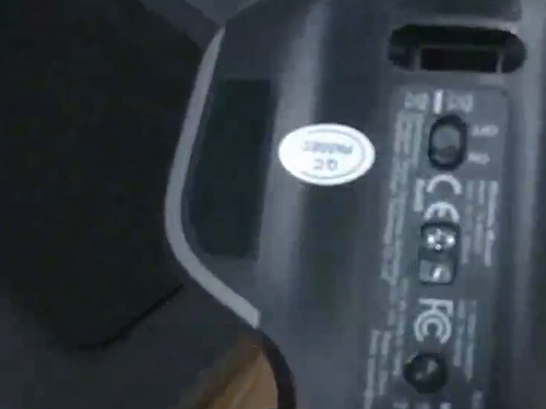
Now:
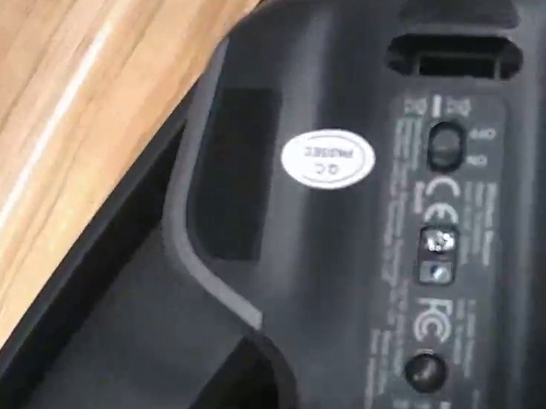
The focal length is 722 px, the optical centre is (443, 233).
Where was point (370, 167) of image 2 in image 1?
moved
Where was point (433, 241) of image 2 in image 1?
moved
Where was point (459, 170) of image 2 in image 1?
moved
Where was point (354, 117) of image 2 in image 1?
moved
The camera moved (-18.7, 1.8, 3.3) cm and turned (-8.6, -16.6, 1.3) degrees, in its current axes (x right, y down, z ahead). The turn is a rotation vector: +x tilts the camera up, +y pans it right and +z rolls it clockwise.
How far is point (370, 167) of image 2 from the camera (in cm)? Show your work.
Same point in image 1: it moved, so can't triangulate
Depth by eye ≈ 11.3 cm
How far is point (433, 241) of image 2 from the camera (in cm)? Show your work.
Same point in image 1: it moved, so can't triangulate
Depth by eye ≈ 11.0 cm
